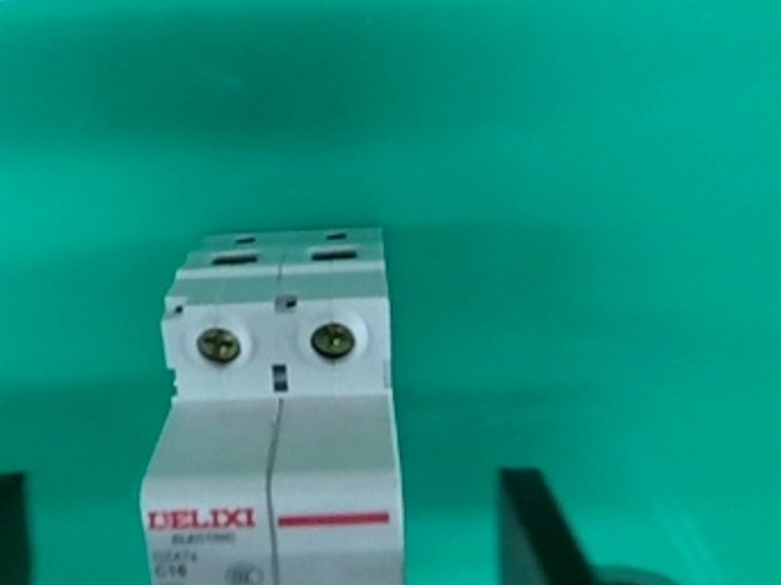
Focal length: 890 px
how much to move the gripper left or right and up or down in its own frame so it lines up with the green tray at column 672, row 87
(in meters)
Move 0.078 meters to the right and 0.075 meters up.
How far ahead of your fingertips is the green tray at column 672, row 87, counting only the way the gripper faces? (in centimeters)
Roughly 1.1 centimeters.
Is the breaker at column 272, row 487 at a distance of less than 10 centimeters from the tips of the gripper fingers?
yep
